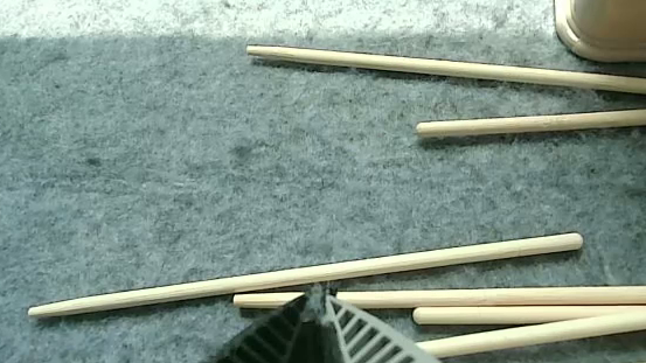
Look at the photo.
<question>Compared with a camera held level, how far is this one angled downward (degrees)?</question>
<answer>60 degrees</answer>
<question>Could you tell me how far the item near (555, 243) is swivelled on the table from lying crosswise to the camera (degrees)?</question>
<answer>4 degrees</answer>
